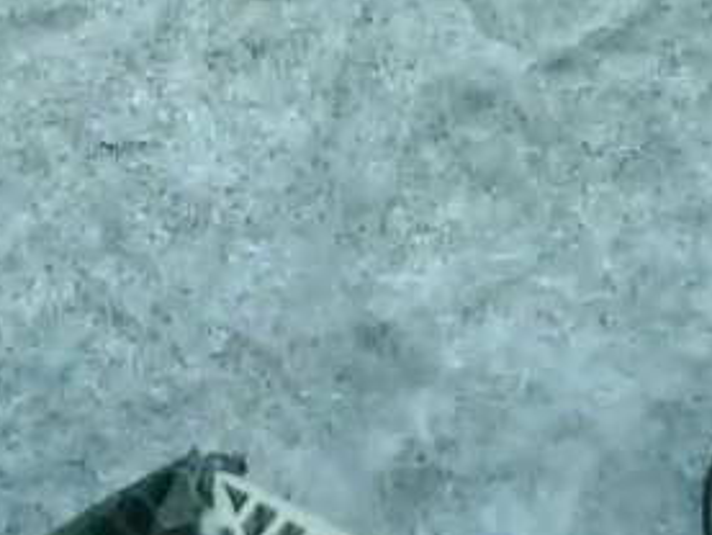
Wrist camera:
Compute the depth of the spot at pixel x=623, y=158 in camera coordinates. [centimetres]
17.2cm
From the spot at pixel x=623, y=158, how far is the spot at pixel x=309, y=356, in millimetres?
54mm
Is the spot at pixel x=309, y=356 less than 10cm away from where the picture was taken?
no
